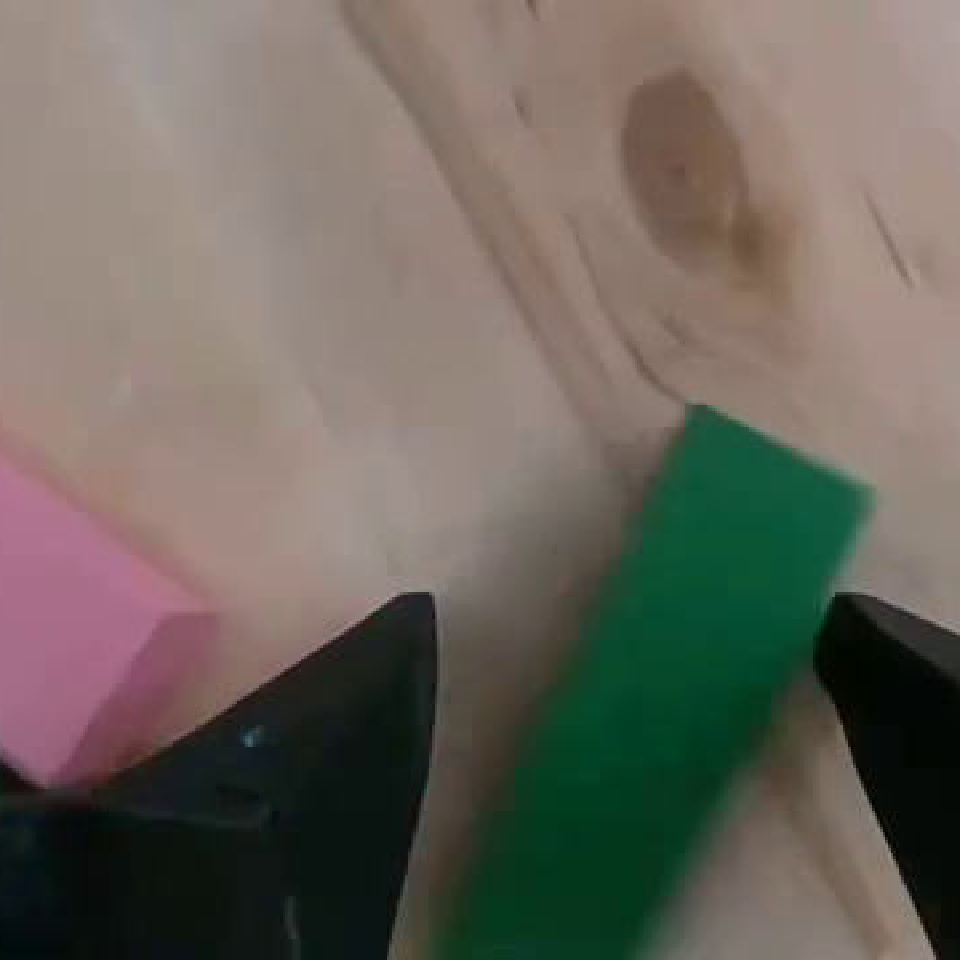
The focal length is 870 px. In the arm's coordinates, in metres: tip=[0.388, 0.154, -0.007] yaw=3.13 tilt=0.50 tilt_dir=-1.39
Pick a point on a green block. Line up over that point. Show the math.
Green block: pixel (708, 614)
Where the gripper would land: (658, 627)
Offset right in the image ≈ 0.006 m
Offset up in the image ≈ 0.002 m
Image right, in the arm's axes = (cos(yaw), sin(yaw)) = (cos(3.13), sin(3.13)) = (-1.000, 0.012)
Image up, in the arm's axes = (-sin(yaw), cos(yaw)) = (-0.012, -1.000)
Move = offset right × image right + offset up × image up = 0.006 × (-1.000, 0.012) + 0.002 × (-0.012, -1.000) = (-0.006, -0.002) m
New position = tip + move = (0.388, 0.154) + (-0.006, -0.002) = (0.382, 0.152) m
Length of the move = √((-0.006)² + (-0.002)²) = 0.006 m
Lined up before the move (within 0.02 m)? 0.006 < 0.02, so yes
